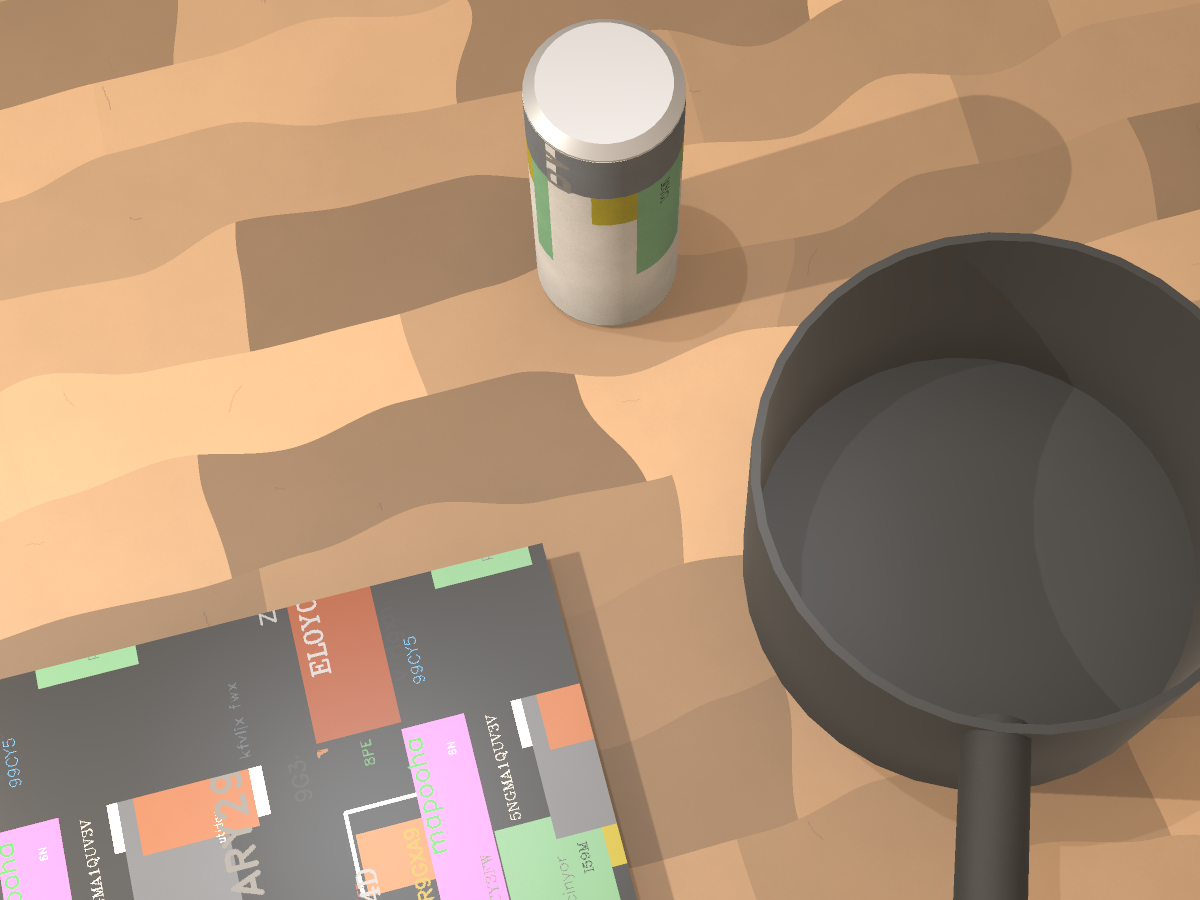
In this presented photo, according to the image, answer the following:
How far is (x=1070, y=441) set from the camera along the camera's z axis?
2.470 ft

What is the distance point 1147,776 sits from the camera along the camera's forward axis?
712mm

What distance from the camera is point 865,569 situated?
28.98 inches

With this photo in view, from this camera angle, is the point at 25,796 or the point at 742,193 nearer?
the point at 25,796

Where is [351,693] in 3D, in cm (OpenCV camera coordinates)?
(-8.6, 8.4, 71.1)

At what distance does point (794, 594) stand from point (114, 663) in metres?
0.244

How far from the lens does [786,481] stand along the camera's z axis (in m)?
0.749

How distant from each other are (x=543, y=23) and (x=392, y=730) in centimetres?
29.6

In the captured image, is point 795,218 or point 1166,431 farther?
point 795,218

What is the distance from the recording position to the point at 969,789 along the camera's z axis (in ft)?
2.023

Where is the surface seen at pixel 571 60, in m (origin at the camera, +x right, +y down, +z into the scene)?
(-0.009, -0.126, 0.663)

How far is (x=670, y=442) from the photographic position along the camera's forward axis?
759mm

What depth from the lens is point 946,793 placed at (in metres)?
0.711

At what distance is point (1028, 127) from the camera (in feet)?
2.641

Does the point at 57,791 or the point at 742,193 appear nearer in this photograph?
the point at 57,791

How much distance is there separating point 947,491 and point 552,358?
154 mm

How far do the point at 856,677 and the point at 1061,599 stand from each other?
13.0 cm

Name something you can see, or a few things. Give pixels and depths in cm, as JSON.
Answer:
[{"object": "can", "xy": [605, 168], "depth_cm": 65.8}]
